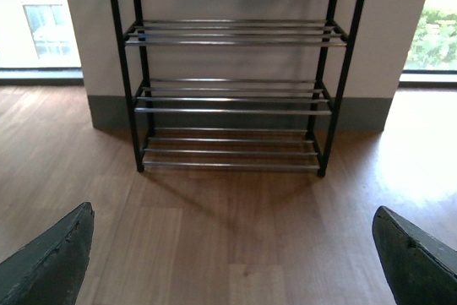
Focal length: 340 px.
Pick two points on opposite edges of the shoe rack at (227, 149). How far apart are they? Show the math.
Physical size ≈ 53.6 cm
Edges: (119, 54), (352, 54)
Size in pixels = 352 - 119 = 233 px
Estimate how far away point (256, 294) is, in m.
0.629
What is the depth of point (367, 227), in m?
0.753
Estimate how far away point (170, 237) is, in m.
0.738
